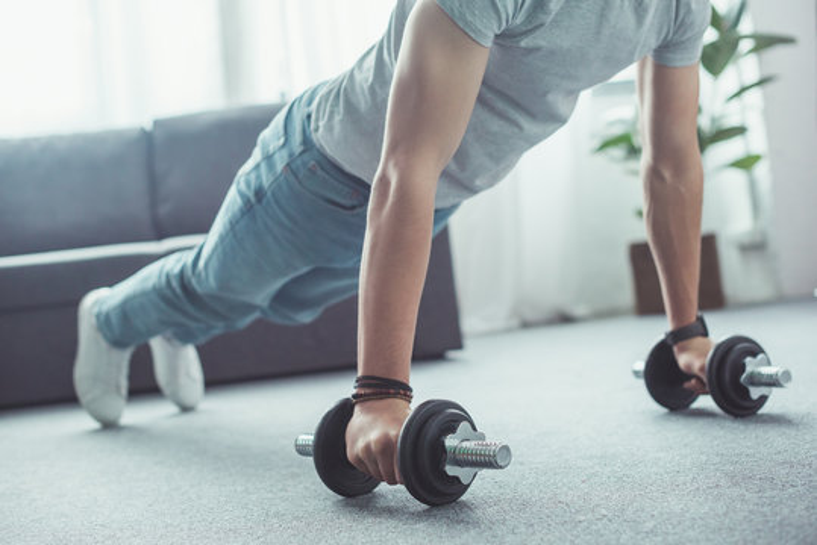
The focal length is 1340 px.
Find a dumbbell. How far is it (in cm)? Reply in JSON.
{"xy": [419, 453], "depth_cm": 161.7}
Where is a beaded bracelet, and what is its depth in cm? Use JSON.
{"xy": [379, 397], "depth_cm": 168.8}
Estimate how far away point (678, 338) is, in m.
2.088
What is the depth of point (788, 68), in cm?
436.1
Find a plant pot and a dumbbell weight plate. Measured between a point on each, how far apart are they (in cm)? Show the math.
Plant pot: pixel (654, 285), depth ≈ 416.8 cm
Dumbbell weight plate: pixel (431, 451), depth ≈ 163.0 cm
Gap in the image plane ≈ 75.9 cm
Depth gap = 416.8 − 163.0 = 253.8 cm
Distance = √(gap in the image plane² + depth gap²) = √(75.9² + 253.8²) = 264.9 cm
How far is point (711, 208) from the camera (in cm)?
452.0
